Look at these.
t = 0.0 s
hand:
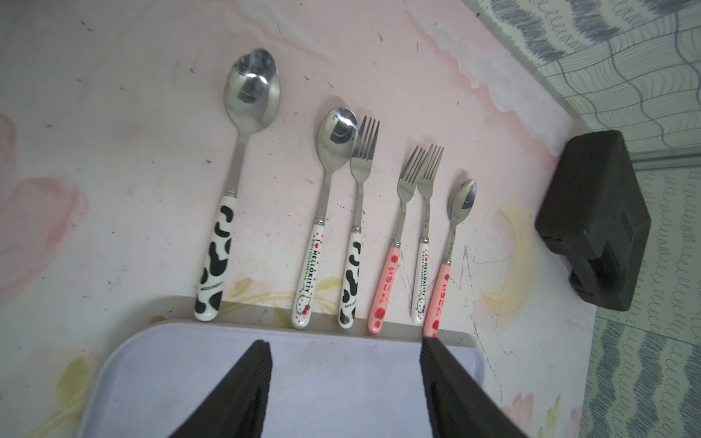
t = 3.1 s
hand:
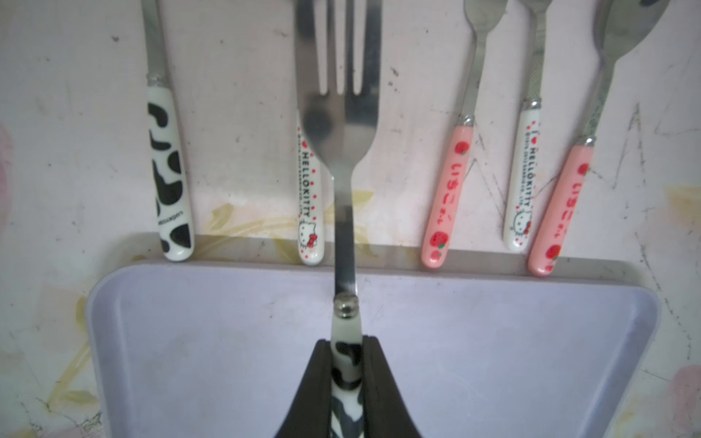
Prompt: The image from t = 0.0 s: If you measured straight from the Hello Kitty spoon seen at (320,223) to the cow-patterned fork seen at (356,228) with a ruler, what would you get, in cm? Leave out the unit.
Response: 3.7

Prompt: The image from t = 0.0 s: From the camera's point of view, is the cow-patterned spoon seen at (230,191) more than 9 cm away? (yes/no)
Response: yes

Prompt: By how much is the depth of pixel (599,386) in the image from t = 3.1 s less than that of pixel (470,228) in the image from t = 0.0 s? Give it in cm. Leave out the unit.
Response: 10.3

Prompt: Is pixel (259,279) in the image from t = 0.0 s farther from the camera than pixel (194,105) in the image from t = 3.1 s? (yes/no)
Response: yes

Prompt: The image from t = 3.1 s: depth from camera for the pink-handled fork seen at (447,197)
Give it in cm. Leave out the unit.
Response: 14.3

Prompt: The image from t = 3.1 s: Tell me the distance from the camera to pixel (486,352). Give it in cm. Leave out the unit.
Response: 18.8

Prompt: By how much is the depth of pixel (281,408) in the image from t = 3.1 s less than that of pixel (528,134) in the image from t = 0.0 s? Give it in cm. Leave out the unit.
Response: 18.8

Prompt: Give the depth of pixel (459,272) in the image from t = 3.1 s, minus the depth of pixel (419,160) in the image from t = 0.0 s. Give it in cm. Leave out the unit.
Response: -9.8

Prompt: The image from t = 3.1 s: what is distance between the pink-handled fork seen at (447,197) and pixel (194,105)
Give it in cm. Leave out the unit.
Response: 14.5

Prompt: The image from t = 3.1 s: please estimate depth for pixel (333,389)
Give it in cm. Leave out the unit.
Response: 8.3

